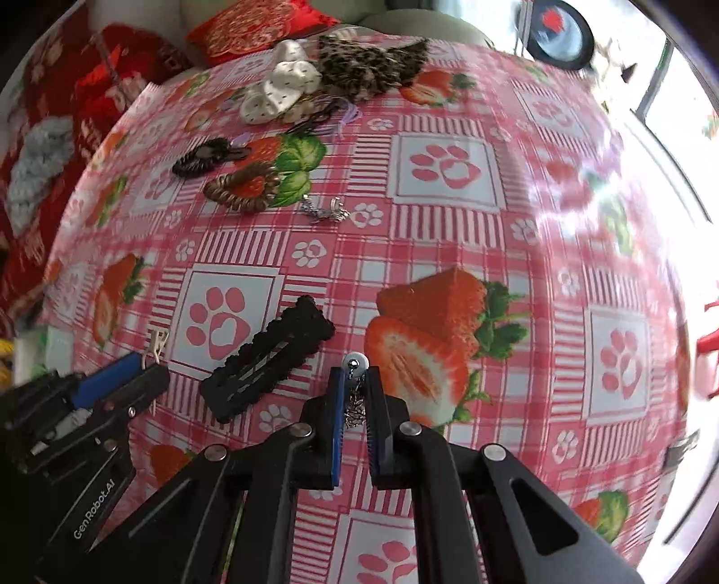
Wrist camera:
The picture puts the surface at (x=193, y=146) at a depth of 0.21 metres.
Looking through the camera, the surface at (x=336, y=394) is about 0.09 metres away.
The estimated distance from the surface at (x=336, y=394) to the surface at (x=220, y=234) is 0.14 metres.
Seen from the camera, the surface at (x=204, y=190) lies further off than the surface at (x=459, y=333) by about 0.03 metres.
